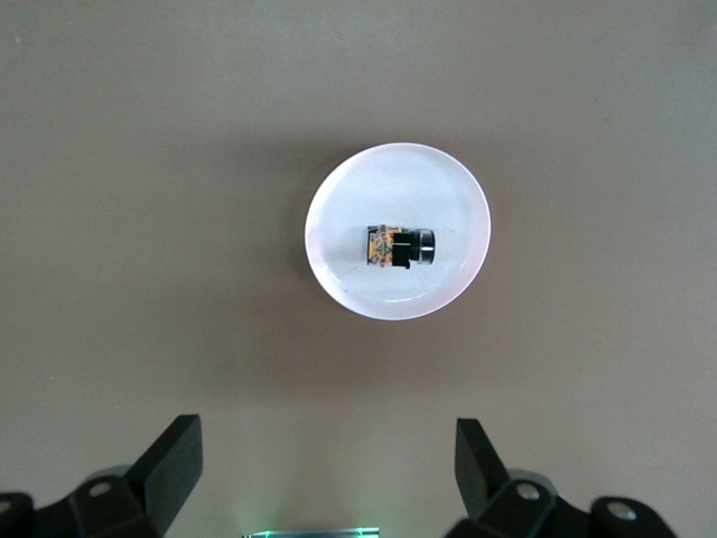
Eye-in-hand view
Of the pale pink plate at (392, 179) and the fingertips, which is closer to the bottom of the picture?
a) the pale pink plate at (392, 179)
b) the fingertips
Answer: b
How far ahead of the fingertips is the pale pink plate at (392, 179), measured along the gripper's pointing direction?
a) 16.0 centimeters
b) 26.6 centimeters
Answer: b
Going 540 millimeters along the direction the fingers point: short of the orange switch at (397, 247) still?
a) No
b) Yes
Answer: a
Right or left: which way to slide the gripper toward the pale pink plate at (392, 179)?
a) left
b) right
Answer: b
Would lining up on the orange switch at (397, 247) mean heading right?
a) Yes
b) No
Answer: a
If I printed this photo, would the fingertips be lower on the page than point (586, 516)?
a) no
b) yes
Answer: a
